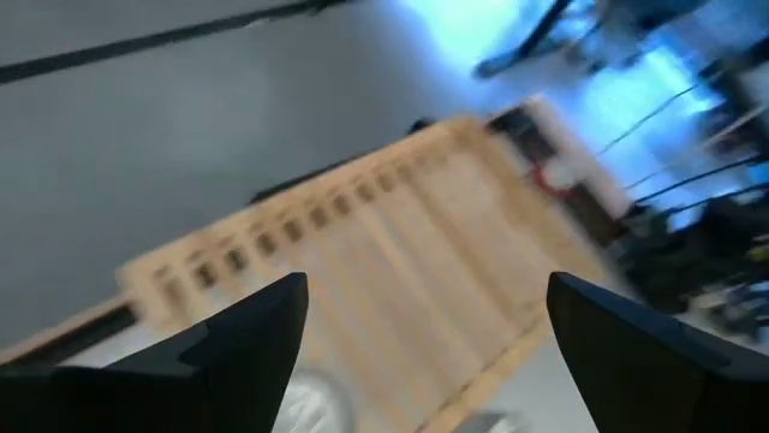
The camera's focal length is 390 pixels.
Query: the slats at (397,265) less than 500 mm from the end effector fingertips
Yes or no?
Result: Yes.
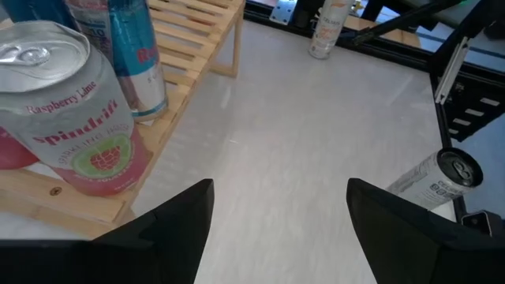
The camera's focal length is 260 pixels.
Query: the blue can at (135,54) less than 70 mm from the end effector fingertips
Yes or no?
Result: No.
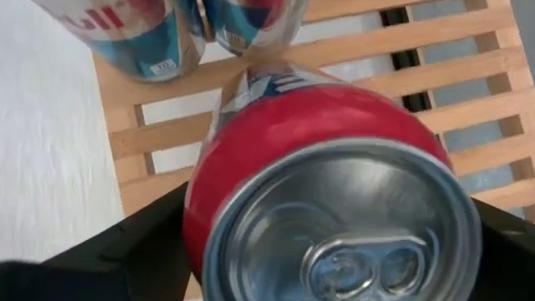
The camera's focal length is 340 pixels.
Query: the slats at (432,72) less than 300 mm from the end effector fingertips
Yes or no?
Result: Yes.
